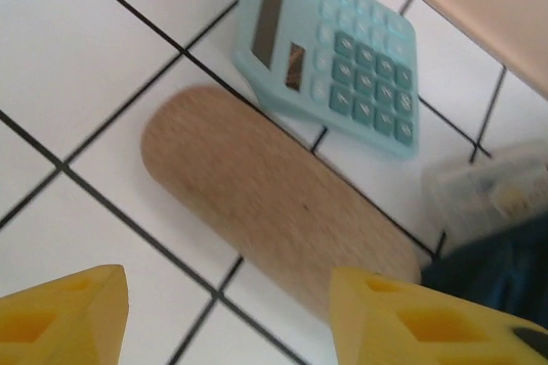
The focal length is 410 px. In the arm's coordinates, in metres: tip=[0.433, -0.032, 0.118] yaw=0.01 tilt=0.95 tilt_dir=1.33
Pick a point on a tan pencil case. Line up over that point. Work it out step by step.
Tan pencil case: at (276, 196)
Spot straight below the gripper: (148, 306)
Offset right in the picture: about 0.048 m
Offset up in the picture: about 0.047 m
Picture right, in the arm's axes = (cos(yaw), sin(yaw)) = (cos(0.01), sin(0.01)) = (1.000, 0.010)
Picture up, in the arm's axes = (-sin(yaw), cos(yaw)) = (-0.010, 1.000)
Move = offset right * picture right + offset up * picture up = 0.048 * (1.000, 0.010) + 0.047 * (-0.010, 1.000) = (0.048, 0.047) m
New position = tip + move = (0.433, -0.032) + (0.048, 0.047) = (0.481, 0.015) m
Length of the move = sqrt(0.048^2 + 0.047^2) = 0.067 m
Lined up before the move (within 0.02 m)? 0.067 >= 0.02, so no
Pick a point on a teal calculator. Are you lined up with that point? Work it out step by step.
Teal calculator: at (327, 43)
Spot straight below the gripper: (148, 306)
Offset right in the picture: about 0.095 m
Offset up in the picture: about 0.154 m
Picture right, in the arm's axes = (cos(yaw), sin(yaw)) = (cos(0.01), sin(0.01)) = (1.000, 0.010)
Picture up, in the arm's axes = (-sin(yaw), cos(yaw)) = (-0.010, 1.000)
Move = offset right * picture right + offset up * picture up = 0.095 * (1.000, 0.010) + 0.154 * (-0.010, 1.000) = (0.093, 0.155) m
New position = tip + move = (0.433, -0.032) + (0.093, 0.155) = (0.526, 0.123) m
Length of the move = sqrt(0.093^2 + 0.155^2) = 0.181 m
Lined up (within 0.02 m)? 0.181 >= 0.02, so no
